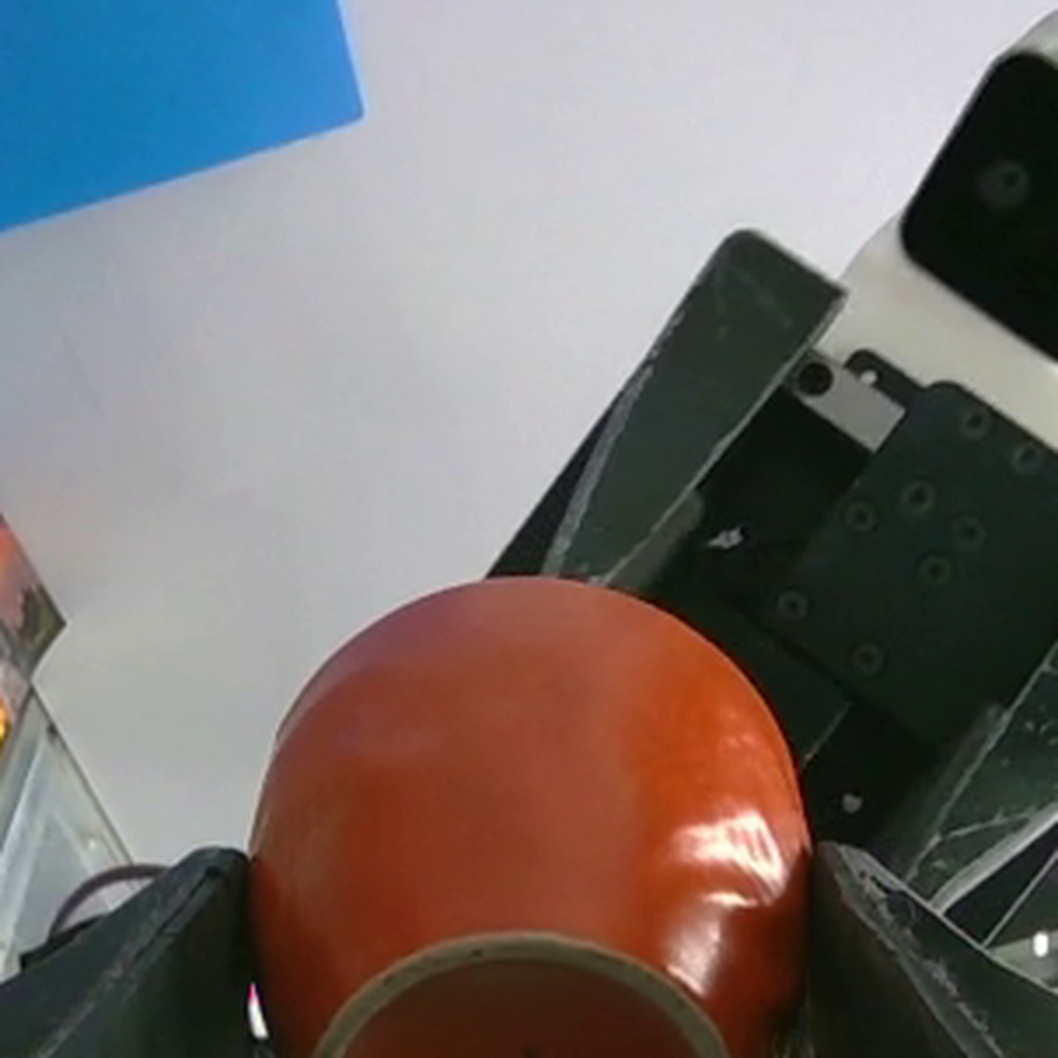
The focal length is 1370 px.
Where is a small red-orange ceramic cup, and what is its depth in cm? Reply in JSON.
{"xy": [535, 836], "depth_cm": 12.0}
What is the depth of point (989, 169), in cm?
21.6
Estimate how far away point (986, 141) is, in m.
0.21
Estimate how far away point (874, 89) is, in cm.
66.7
